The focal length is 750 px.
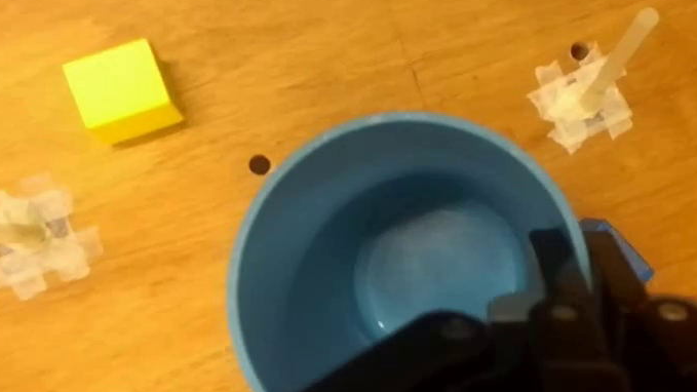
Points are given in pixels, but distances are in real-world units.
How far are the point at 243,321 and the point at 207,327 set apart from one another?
18.4 cm

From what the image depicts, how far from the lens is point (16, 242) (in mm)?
323

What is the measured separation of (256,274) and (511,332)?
66mm

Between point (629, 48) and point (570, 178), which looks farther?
point (570, 178)

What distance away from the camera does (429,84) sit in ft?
1.14

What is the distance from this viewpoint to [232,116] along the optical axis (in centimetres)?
34.2

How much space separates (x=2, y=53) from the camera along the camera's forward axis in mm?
338

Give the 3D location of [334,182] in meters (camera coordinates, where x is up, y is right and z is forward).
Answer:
(0.003, -0.003, 0.182)

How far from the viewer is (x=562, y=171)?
350mm

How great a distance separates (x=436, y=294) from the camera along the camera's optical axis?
0.23 meters

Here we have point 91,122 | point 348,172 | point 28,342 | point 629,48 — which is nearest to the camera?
point 348,172

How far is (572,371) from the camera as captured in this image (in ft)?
0.33

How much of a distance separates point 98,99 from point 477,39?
0.17m

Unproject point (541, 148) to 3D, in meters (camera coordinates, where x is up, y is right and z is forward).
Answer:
(0.023, 0.092, 0.349)

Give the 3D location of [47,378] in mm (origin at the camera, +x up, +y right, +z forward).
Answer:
(-78, -127, 339)

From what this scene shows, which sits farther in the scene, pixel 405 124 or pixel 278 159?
pixel 278 159

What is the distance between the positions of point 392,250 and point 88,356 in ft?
0.58

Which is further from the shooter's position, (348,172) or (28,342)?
(28,342)

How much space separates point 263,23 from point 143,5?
51mm

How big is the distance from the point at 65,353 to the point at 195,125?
0.11 m

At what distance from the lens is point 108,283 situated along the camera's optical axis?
1.117 ft

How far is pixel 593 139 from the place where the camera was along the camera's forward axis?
350 millimetres

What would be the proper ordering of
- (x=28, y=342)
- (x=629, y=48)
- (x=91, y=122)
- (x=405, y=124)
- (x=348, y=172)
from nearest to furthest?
(x=405, y=124) < (x=348, y=172) < (x=629, y=48) < (x=91, y=122) < (x=28, y=342)
